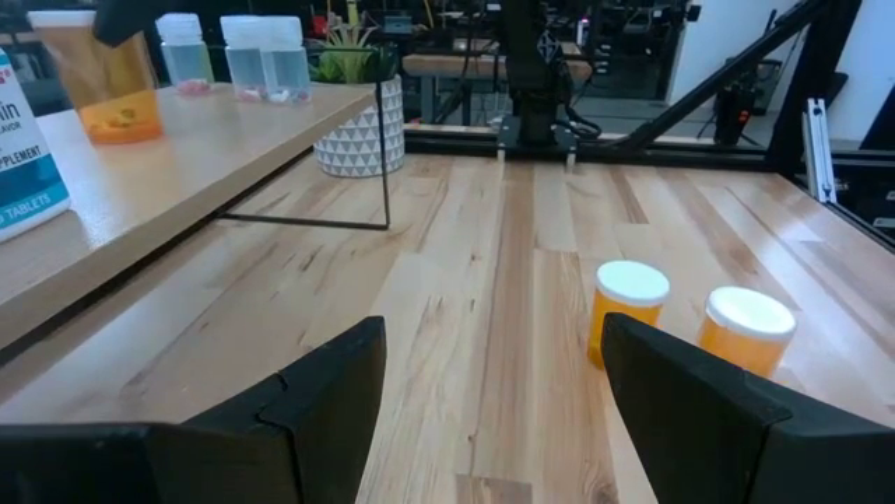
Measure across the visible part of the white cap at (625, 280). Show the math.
True size ~ 4.5 cm
Edges: (596, 271), (668, 295)
Size in pixels = sqrt((668 - 596)**2 + (295 - 271)**2) = 76 px
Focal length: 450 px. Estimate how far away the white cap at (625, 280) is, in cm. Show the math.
Distance from the camera = focal length * true size / size in pixels = 450 * 4.5 / 76 = 26.6 cm
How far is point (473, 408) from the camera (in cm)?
28.2
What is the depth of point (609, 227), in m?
0.506
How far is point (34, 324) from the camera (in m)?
0.133
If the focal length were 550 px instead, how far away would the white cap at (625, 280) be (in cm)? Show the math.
Distance from the camera = focal length * true size / size in pixels = 550 * 4.5 / 76 = 32.6 cm
